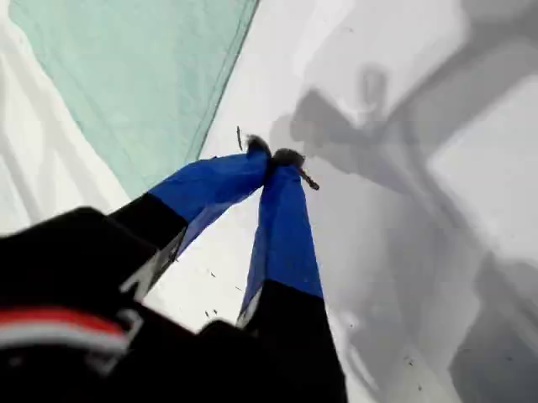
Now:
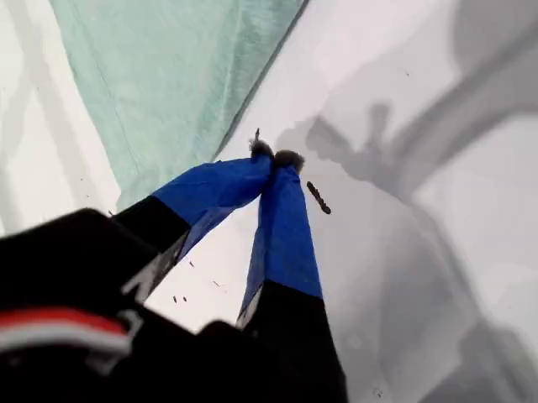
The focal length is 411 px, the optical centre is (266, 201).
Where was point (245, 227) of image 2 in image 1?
[247, 227]
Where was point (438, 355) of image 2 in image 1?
[457, 304]
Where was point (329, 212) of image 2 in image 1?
[317, 188]
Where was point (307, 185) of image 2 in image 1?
hidden
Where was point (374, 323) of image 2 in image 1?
[386, 288]
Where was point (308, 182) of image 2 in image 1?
hidden
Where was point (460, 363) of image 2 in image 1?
[481, 306]
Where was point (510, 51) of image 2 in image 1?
out of view
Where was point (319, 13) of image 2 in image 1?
out of view
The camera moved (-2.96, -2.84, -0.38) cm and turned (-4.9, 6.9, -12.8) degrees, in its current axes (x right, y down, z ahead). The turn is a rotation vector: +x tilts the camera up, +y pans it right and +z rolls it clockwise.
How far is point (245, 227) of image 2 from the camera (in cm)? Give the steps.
Match in image 1: (247, 227)
Lens distortion: small
With the camera's turn undone = (247, 227) rotated by (4.9, -6.9, 12.8) degrees = (196, 182)
Disparity in x = 196 - 245 = -49 px
Pixels from centre = 196 - 266 = -70 px
Depth = (focal length × move right - pixels from centre × move ahead) / disparity = (411 × (-2.96) - (-70) × (-0.38)) / (-49) = (-1216.56 - 26.6) / (-49) = -1243.16 / (-49) = 25.4 cm
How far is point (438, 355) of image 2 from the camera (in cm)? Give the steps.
Match in image 1: (457, 304)
Lens distortion: small
With the camera's turn undone = (457, 304) rotated by (4.9, -6.9, 12.8) degrees = (375, 296)
Disparity in x = 375 - 438 = -63 px
Pixels from centre = 375 - 266 = 109 px
Depth = (focal length × move right - pixels from centre × move ahead) / disparity = (411 × (-2.96) - 109 × (-0.38)) / (-63) = (-1216.56 - (-41.42)) / (-63) = -1175.14 / (-63) = 18.7 cm
